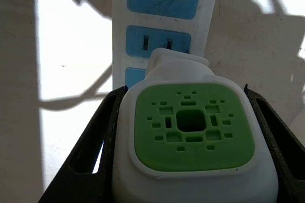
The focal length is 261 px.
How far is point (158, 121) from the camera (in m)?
0.082
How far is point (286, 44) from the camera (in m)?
0.179
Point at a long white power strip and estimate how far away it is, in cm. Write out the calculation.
Position in the image: (162, 11)
Opposite edges: (112, 23), (210, 23)
Apparent span = 210 − 112 = 98 px
Physical span ≈ 5.5 cm
Depth = focal length × physical span ÷ apparent span = 261 × 5.5 ÷ 98 = 14.6 cm
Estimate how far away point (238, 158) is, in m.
0.073
